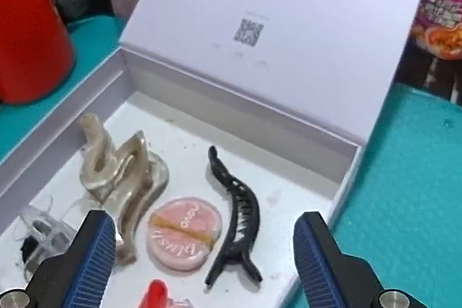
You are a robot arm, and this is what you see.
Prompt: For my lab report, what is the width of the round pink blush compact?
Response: about 5.0cm

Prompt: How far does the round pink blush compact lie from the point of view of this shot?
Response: about 28.4cm

